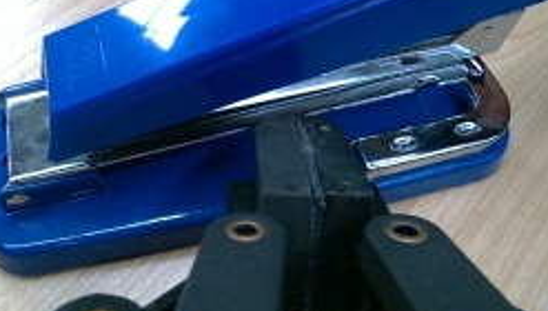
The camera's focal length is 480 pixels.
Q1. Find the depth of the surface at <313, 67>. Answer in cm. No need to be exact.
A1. That's 9 centimeters.

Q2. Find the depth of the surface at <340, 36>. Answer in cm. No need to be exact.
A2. That's 9 centimeters.

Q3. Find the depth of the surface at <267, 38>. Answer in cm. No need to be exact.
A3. That's 9 centimeters.

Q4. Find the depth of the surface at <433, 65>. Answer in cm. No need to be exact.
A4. That's 12 centimeters.

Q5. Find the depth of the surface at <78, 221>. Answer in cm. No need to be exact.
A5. That's 10 centimeters.

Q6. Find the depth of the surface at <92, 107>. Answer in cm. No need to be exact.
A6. That's 9 centimeters.

